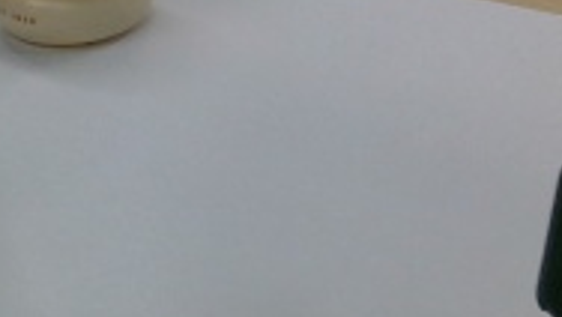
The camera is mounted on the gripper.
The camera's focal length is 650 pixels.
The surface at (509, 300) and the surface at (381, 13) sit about 24.0 cm from each other.
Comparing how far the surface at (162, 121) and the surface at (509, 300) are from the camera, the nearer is the surface at (509, 300).
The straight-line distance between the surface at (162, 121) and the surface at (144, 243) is 8.6 cm.
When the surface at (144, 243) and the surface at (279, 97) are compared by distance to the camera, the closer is the surface at (144, 243).
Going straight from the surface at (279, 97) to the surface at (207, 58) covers 5.8 cm.
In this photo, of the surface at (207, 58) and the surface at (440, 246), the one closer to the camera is the surface at (440, 246).
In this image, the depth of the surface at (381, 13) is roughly 42.6 cm.
